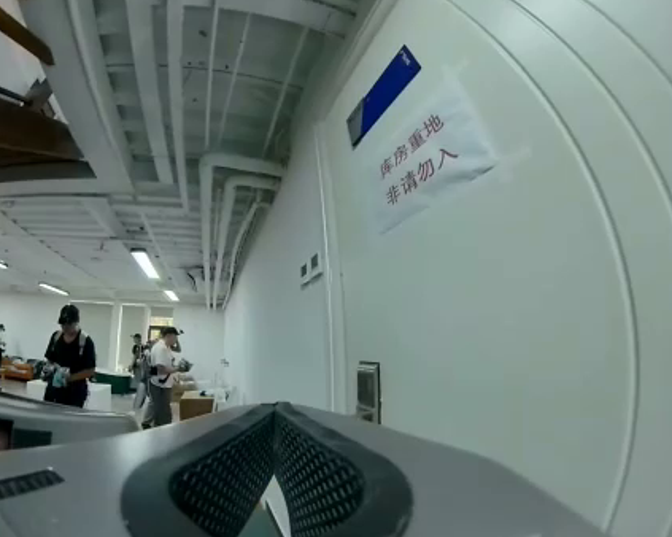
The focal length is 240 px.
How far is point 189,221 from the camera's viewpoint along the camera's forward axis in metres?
2.17

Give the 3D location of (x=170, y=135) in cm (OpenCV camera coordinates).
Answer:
(-93.7, -82.6, 112.8)

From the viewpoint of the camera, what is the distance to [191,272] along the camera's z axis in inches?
126.11

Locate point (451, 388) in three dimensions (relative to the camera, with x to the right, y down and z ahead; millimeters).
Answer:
(195, 188, 361)

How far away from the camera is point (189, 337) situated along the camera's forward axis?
348.2 cm

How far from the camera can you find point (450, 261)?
40.2 cm

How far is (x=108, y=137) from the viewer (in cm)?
92.9

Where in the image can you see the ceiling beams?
[177,51]

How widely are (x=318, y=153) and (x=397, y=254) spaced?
611 mm

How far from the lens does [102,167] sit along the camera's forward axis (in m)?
1.10

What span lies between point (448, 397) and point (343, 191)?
58.9 cm

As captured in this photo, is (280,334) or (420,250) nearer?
(420,250)

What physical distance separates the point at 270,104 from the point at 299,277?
3.594 ft

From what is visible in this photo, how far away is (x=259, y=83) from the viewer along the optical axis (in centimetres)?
113.9

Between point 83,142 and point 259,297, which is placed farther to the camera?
point 259,297

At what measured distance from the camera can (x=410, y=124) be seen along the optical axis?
488 mm

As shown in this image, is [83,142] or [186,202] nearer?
[83,142]

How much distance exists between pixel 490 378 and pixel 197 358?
425.6cm
